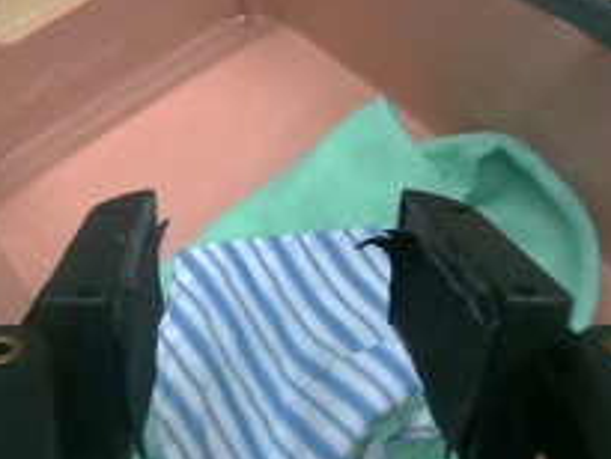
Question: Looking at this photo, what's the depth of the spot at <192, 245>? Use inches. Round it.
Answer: The camera is 9 inches from the spot at <192, 245>.

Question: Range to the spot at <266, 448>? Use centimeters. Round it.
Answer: Looks like 18 centimeters.

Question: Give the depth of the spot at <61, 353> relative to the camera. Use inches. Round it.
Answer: Its depth is about 3 inches.

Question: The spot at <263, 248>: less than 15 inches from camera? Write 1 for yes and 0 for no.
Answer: 1

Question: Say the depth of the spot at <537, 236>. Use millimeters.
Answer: It's 245 millimeters away.

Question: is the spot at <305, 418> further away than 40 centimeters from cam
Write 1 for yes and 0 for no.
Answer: 0

